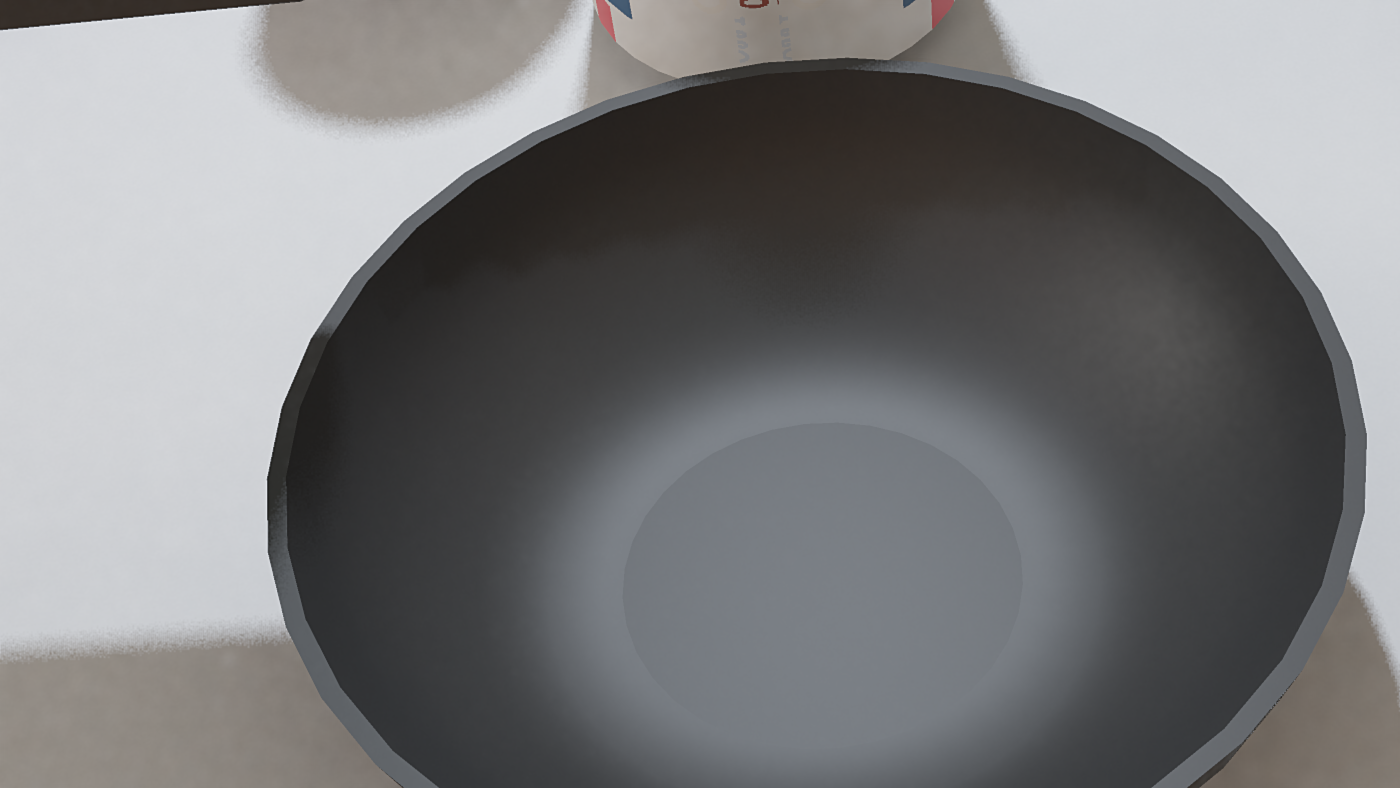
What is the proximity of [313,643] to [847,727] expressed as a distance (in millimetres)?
85

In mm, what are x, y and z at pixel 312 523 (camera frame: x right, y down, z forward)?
(-60, 20, 346)

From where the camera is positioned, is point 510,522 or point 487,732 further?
point 510,522

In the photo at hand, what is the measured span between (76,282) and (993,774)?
21.0 centimetres

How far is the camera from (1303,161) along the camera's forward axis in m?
0.424

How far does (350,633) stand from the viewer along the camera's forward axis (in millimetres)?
338

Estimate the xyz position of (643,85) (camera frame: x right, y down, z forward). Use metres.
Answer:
(-0.012, -0.063, 0.458)

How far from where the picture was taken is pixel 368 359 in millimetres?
369

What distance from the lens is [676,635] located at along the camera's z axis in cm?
36.4

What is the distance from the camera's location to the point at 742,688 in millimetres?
356

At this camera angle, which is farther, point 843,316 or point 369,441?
point 843,316

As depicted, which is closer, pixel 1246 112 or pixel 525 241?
pixel 525 241

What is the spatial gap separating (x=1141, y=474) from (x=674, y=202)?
95 mm

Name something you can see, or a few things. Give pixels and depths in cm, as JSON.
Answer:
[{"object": "bowl", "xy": [819, 451], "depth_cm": 38.5}]

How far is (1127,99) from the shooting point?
440 mm

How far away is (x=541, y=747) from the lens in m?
0.345

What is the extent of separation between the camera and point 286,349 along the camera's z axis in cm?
42.0
